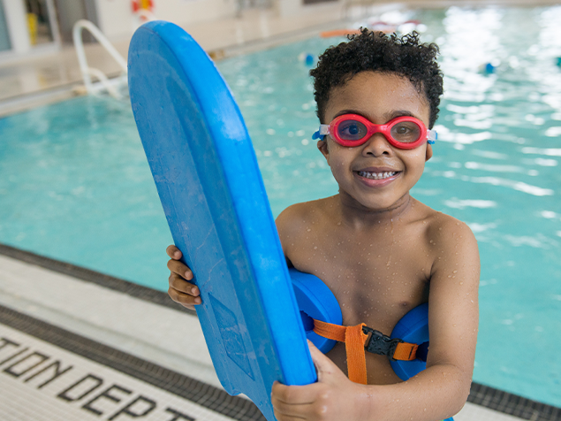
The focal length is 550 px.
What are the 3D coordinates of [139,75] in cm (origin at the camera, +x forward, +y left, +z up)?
(95, 24, 23)

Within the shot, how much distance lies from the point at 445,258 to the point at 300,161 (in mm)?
4539

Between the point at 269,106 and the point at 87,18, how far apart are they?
824 centimetres

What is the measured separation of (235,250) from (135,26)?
12.7 meters

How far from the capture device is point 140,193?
16.8 ft

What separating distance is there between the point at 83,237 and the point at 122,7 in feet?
35.6

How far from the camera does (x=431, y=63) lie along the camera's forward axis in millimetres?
1109

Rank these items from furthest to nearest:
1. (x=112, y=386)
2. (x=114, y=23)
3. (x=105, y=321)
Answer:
1. (x=114, y=23)
2. (x=105, y=321)
3. (x=112, y=386)

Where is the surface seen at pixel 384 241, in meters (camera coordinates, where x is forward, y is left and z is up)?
(1.22, -0.23, -0.07)

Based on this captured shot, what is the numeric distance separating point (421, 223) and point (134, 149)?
17.5 feet

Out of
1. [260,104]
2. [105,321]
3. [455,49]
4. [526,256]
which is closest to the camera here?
[105,321]

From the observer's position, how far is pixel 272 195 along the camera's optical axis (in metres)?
4.95

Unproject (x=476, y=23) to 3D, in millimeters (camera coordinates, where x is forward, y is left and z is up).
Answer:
(13201, -4714, 4491)

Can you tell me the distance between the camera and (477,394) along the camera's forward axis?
2211 millimetres

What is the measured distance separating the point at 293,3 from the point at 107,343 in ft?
53.6

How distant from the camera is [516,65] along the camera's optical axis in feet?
28.6

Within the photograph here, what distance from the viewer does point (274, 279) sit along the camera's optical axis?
794 millimetres

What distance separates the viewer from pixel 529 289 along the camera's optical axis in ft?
11.5

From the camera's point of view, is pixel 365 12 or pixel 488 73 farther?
pixel 365 12

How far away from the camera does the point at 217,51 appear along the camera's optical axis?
10.2 m

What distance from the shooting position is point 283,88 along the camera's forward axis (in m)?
8.26

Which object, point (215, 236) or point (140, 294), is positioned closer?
point (215, 236)

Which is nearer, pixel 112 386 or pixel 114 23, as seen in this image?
pixel 112 386
